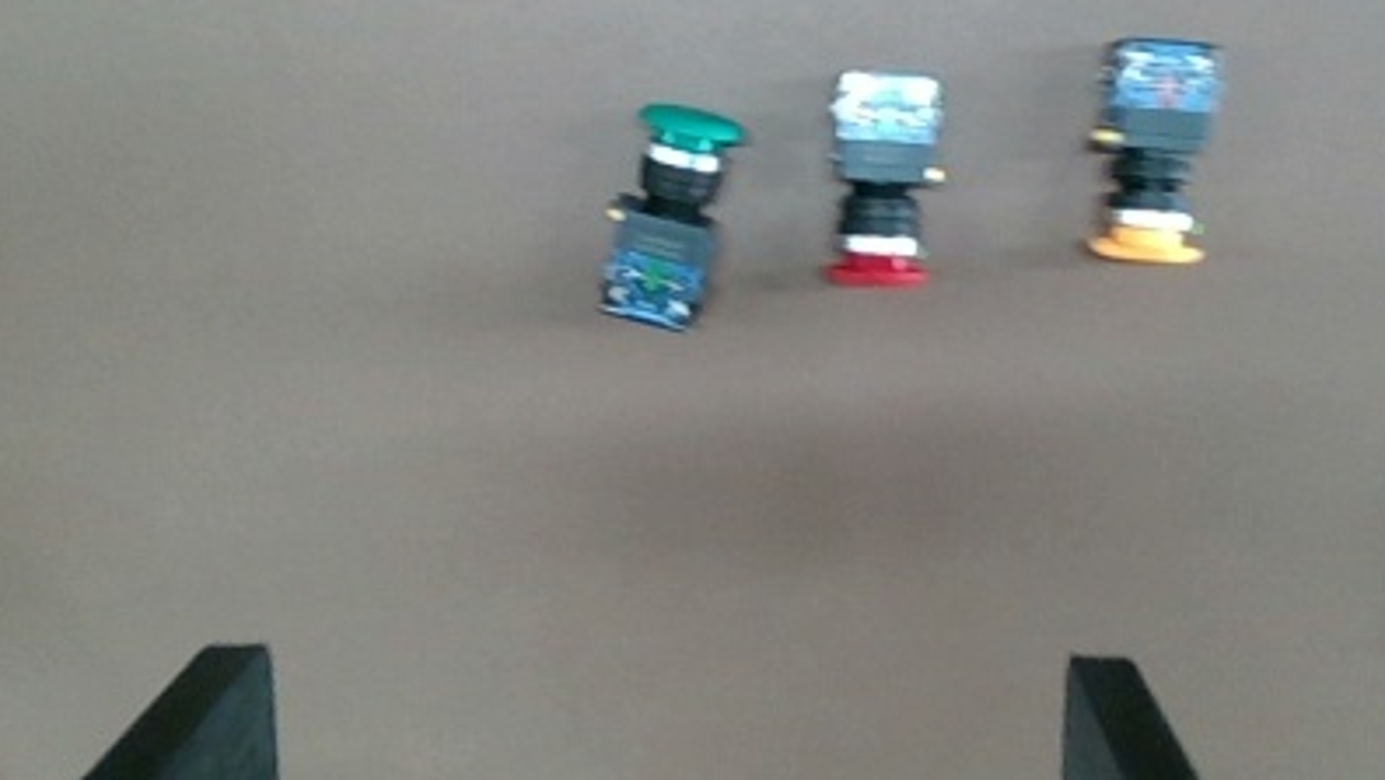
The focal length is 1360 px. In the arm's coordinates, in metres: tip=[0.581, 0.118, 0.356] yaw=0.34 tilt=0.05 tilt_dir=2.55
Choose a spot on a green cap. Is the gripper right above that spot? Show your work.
Green cap: pixel (697, 131)
Spot straight below the gripper: (764, 284)
Error right in the picture ≈ -0.022 m
Error up in the picture ≈ 0.060 m
Picture right, in the arm's axes = (cos(yaw), sin(yaw)) = (cos(0.34), sin(0.34)) = (0.943, 0.333)
Picture up, in the arm's axes = (-sin(yaw), cos(yaw)) = (-0.333, 0.943)
Move = error right × picture right + error up × picture up = -0.022 × (0.943, 0.333) + 0.060 × (-0.333, 0.943) = (-0.041, 0.049) m
Target = tip + move = (0.581, 0.118) + (-0.041, 0.049) = (0.540, 0.167) m
Distance to move = √((-0.041)² + 0.049²) = 0.064 m
Lined up (within 0.02 m)? 0.064 ≥ 0.02, so no
